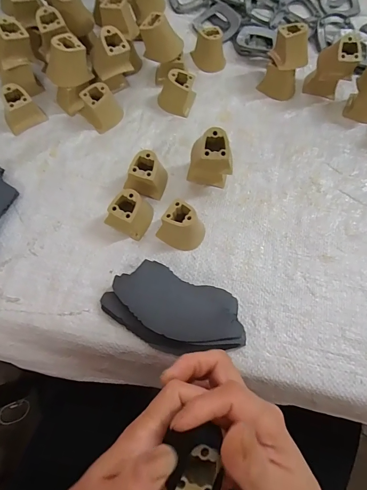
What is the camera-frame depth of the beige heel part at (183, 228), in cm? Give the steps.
Edge pixels: (162, 215), (203, 239)
Physical size across the view ≈ 4.8 cm
Apparent size = √((203 − 162)² + (239 − 215)²) = 48 px
Focal length ≈ 320 px
Depth = focal length × physical size ÷ apparent size = 320 × 4.8 ÷ 48 = 32.0 cm
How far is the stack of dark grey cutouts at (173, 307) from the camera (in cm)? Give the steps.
Edge pixels: (112, 286), (246, 342)
Physical size across the view ≈ 13.6 cm
Apparent size = √((246 − 112)² + (342 − 286)²) = 145 px
Depth = focal length × physical size ÷ apparent size = 320 × 13.6 ÷ 145 = 30.0 cm
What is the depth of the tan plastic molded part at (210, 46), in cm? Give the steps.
Edge pixels: (208, 26), (208, 72)
Physical size across the view ≈ 6.1 cm
Apparent size = 72 − 26 = 46 px
Depth = focal length × physical size ÷ apparent size = 320 × 6.1 ÷ 46 = 42.4 cm
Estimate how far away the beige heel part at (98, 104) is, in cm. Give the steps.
Edge pixels: (86, 88), (112, 127)
Physical size across the view ≈ 5.7 cm
Apparent size = √((112 − 86)² + (127 − 88)²) = 47 px
Depth = focal length × physical size ÷ apparent size = 320 × 5.7 ÷ 47 = 38.8 cm
